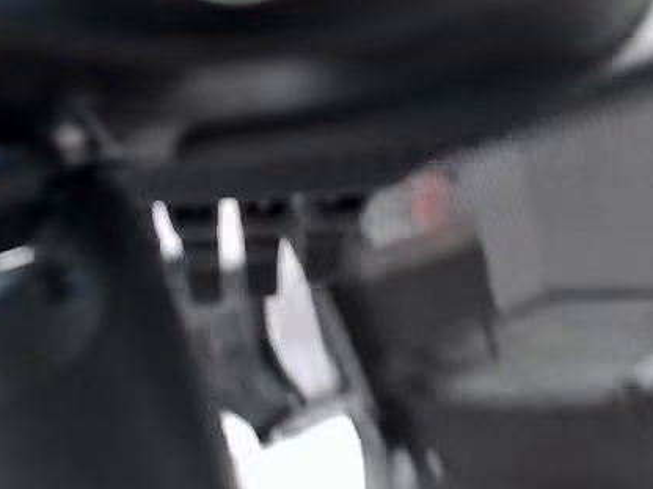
Between point column 102, row 82 and point column 410, row 171, the greater distance from the camera belongs to point column 410, row 171.
The real-world distance between point column 462, row 279 and point column 113, row 406 is approximately 47.0 cm.
Looking at point column 186, row 154 and point column 462, row 279, what sits nearer the lens is point column 186, row 154.
From the viewpoint of this photo, point column 113, row 406 is 5.8 cm away.
From where the picture was taken, point column 190, row 405 is about 6.9 cm away.
Point column 91, row 369 has a depth from the camera of 5.6 cm.
